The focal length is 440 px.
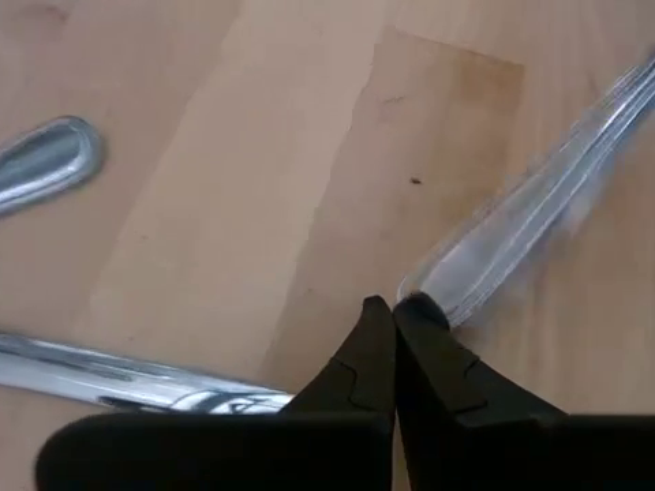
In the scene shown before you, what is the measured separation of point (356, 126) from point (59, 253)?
4.50 inches

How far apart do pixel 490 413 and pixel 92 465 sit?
45 mm

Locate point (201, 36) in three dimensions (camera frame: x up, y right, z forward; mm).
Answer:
(85, -51, 184)

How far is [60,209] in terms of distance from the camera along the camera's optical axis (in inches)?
6.23

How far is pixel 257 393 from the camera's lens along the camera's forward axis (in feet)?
0.466

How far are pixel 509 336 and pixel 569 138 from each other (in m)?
0.083

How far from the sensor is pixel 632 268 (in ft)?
0.499

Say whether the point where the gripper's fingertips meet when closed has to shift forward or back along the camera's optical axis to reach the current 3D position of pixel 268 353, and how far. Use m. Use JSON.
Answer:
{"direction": "forward", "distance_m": 0.037}

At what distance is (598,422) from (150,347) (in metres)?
0.137

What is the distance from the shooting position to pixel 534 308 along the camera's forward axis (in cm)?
14.9

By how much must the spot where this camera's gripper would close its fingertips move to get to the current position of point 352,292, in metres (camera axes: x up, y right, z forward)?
(0.004, -0.008, 0.045)

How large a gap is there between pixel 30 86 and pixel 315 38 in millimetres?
111

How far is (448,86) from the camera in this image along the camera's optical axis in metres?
0.178

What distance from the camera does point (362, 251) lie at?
157 mm

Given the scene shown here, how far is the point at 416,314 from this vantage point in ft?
0.329

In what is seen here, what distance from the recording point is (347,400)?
6.1 centimetres

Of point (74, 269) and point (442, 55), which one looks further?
point (442, 55)

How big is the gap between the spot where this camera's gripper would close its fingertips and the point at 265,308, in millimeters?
55

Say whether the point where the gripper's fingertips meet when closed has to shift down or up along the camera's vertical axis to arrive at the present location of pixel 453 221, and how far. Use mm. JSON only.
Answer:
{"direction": "up", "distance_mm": 29}

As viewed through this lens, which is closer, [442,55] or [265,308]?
[265,308]

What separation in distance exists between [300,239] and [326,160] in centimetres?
3.3

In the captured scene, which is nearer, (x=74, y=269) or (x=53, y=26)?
(x=74, y=269)

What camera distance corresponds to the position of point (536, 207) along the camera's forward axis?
15.6cm

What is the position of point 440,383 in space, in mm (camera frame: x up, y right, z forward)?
(-21, 17, 66)

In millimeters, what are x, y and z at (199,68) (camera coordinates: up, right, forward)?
(70, -51, 180)
